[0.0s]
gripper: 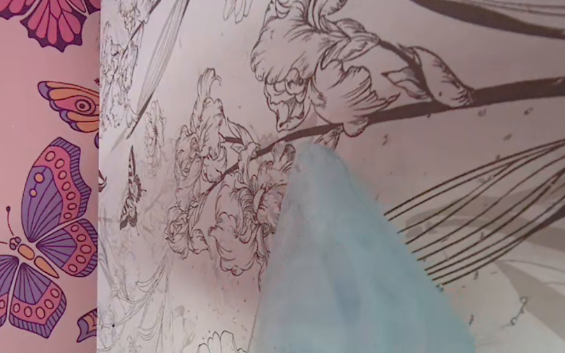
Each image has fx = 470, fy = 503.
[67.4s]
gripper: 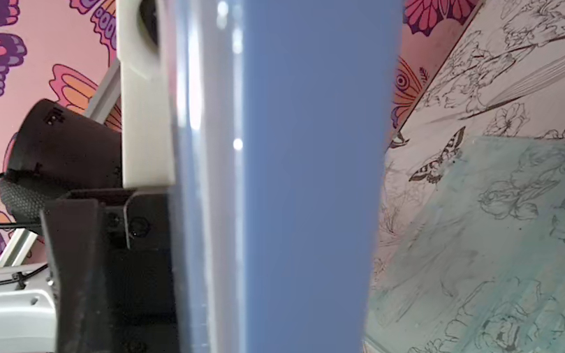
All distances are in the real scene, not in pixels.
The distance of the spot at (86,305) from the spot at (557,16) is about 65.2 cm.
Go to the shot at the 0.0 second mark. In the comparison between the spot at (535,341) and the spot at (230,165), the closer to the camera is the spot at (535,341).
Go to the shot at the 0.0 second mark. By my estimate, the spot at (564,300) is 14.4 cm from the camera.
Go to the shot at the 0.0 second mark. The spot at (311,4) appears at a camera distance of 26.3 cm.
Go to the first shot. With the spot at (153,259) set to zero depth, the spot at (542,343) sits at -28.1 cm.
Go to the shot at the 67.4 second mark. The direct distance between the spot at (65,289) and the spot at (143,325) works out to 5.8 cm.
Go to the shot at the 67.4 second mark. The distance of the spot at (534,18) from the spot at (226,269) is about 70.1 cm.
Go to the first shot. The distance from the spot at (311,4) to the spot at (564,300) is 18.1 cm.
